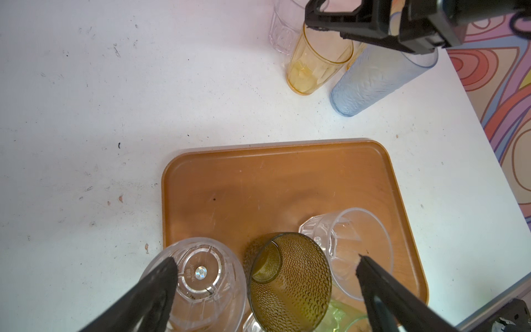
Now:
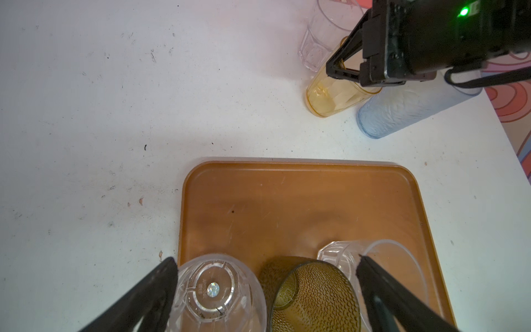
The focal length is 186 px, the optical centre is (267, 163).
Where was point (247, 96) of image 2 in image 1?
[220, 84]
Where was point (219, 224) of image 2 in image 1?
[201, 212]
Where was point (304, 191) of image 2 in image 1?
[283, 173]
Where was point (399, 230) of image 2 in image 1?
[374, 199]
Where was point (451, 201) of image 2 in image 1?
[420, 169]
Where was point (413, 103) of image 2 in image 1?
[377, 79]
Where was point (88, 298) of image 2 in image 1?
[78, 295]
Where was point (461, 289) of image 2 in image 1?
[430, 246]
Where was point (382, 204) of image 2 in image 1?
[357, 178]
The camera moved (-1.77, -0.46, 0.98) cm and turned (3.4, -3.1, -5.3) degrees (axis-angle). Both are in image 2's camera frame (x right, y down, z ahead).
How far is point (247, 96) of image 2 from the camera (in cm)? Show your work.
Same point in image 1: (220, 84)
Lens distortion: small, but non-square pixels can throw off triangulation
Estimated depth ≈ 30.0 cm
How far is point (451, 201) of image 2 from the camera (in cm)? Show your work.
Same point in image 1: (420, 169)
Lens distortion: small
Without the rotation = (420, 169) rotated by (-3.4, 3.1, 5.3) degrees = (437, 196)
Parallax in x = 437 - 451 = -14 px
Pixels from centre = 437 - 267 = 170 px
Depth = (focal length · move right - pixels from centre · move ahead) / parallax = (186 · (-1.77) - 170 · 0.98) / (-14) = (-329.22 - 166.6) / (-14) = -495.82 / (-14) = 35.4 cm
